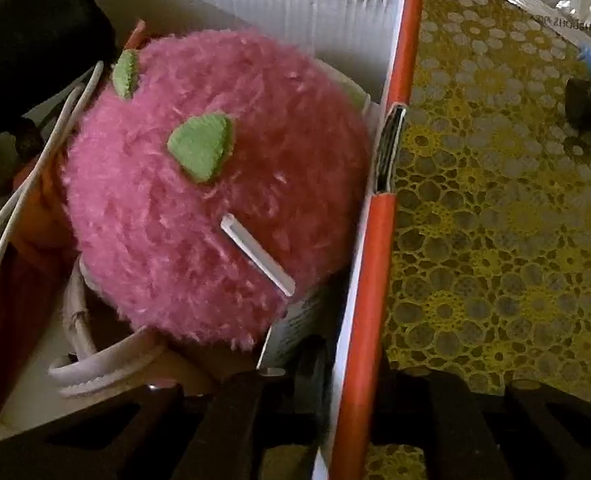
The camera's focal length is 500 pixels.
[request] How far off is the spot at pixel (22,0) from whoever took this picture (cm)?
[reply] About 18.1 cm
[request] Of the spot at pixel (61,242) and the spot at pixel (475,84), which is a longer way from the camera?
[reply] The spot at pixel (475,84)
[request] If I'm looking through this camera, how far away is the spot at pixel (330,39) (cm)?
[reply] About 21.4 cm
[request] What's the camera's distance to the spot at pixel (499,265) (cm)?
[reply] About 23.1 cm
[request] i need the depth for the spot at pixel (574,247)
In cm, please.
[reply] About 23.5 cm
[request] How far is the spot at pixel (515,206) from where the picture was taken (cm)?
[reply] About 24.4 cm
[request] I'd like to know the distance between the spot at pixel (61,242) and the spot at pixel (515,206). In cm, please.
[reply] About 21.8 cm
